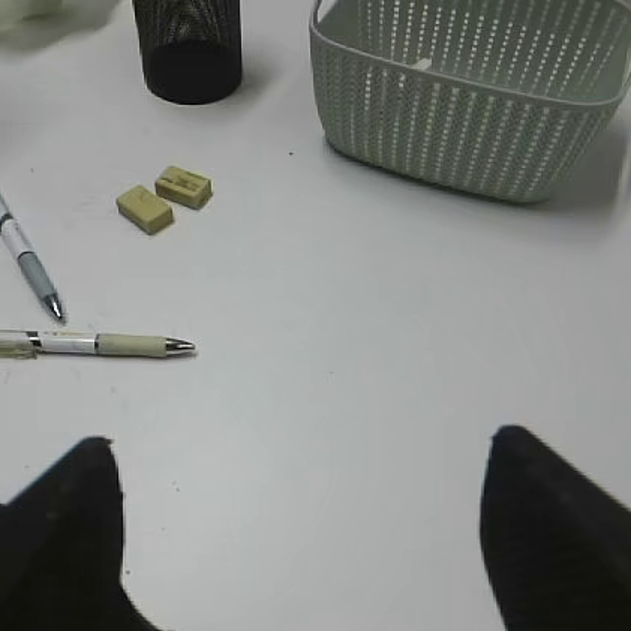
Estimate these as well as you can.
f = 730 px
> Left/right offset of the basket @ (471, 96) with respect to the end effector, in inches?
right: 4.2 in
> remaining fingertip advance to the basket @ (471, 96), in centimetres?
about 36.4 cm
